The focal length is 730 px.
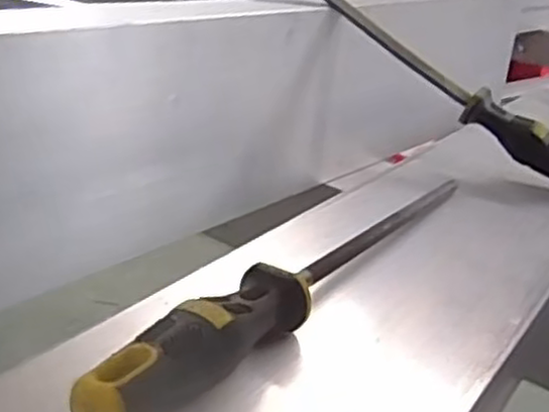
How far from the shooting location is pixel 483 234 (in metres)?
0.441

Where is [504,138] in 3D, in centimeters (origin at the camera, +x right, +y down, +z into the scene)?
(16.8, -4.9, 52.9)

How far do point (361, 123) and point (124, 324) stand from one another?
0.406 metres

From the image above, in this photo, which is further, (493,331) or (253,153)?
(253,153)

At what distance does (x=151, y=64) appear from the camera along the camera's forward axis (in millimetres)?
434

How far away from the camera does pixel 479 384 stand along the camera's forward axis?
0.305 metres

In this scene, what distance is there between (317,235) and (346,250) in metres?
0.062

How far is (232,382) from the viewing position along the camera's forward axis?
0.931 ft

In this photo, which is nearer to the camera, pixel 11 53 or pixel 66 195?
pixel 11 53

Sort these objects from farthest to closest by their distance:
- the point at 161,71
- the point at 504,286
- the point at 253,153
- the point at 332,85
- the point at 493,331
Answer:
the point at 332,85 → the point at 253,153 → the point at 161,71 → the point at 504,286 → the point at 493,331

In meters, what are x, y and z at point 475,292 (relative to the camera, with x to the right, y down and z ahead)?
(0.105, 0.045, 0.378)

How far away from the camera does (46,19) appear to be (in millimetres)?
422

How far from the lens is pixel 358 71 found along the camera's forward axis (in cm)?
64.9

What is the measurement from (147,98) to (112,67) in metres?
0.034

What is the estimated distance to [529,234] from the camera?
450mm

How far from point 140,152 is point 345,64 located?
24.1 centimetres

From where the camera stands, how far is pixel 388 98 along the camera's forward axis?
0.698 m

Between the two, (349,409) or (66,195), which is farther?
(66,195)

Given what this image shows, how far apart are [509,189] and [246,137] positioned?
194mm

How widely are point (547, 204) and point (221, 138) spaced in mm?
232

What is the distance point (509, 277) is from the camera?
394 mm

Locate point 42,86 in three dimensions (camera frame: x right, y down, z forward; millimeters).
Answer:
(-118, -61, 382)

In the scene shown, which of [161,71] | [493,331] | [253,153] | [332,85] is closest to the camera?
[493,331]
